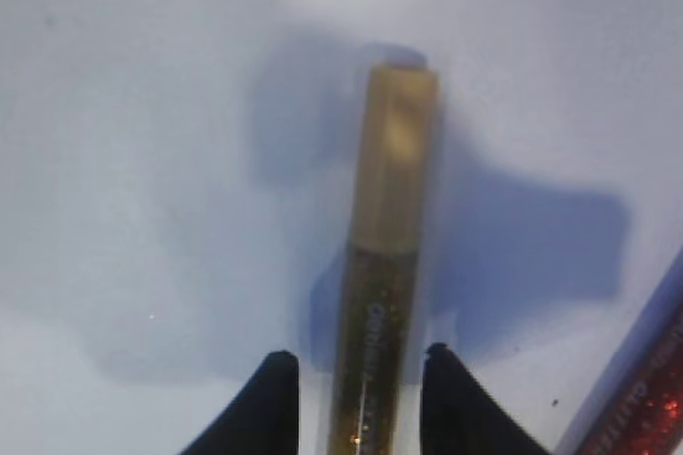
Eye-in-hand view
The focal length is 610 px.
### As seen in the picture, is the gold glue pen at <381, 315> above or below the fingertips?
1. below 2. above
2

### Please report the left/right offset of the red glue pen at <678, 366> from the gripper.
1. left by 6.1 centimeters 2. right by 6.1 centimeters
2

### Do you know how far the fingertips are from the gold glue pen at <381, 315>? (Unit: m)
0.017 meters

